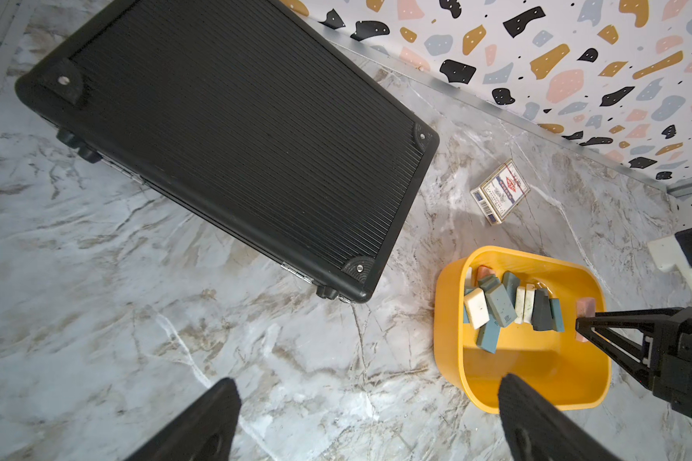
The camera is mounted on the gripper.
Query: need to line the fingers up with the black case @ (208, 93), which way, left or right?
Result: Aligning the TCP with the black case @ (208, 93) requires a shift to the left.
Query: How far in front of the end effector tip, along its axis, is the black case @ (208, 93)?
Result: Measured along the approach axis, the fingertips are short of the black case @ (208, 93) by 18.8 cm.
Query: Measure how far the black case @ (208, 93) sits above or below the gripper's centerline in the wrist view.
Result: According to the wrist camera, the black case @ (208, 93) sits relative to the claw's center line at 9.2 cm up.
